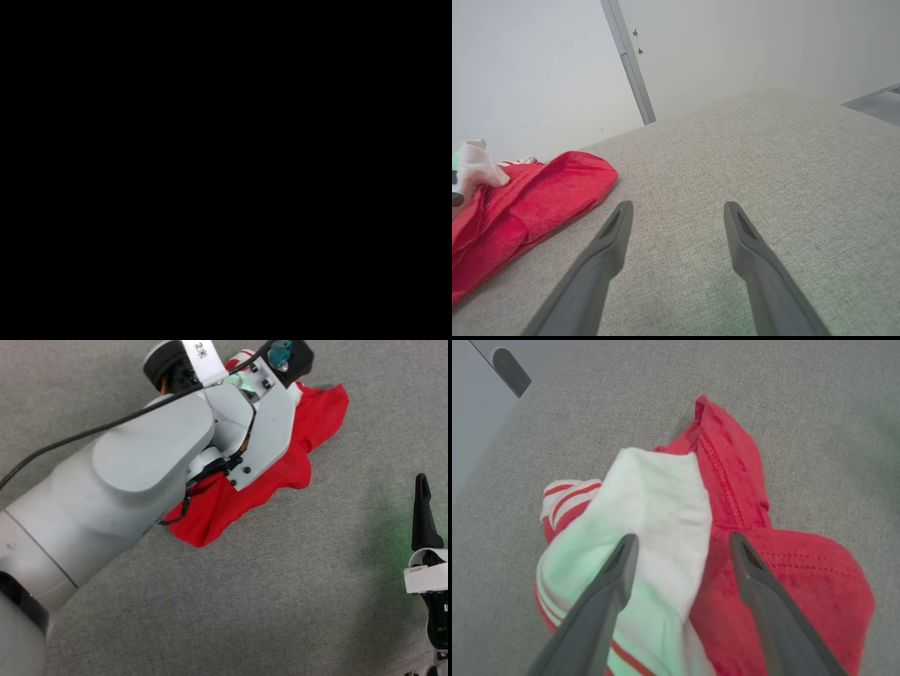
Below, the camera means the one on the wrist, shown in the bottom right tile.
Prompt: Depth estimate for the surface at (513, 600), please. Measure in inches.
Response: 5.7

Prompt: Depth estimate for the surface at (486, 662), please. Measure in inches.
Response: 5.2

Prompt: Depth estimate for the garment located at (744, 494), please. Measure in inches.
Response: 5.0

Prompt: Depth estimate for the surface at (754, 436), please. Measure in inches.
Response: 7.6

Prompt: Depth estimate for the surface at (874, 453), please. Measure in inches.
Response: 7.6

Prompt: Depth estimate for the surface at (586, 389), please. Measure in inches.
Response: 8.2

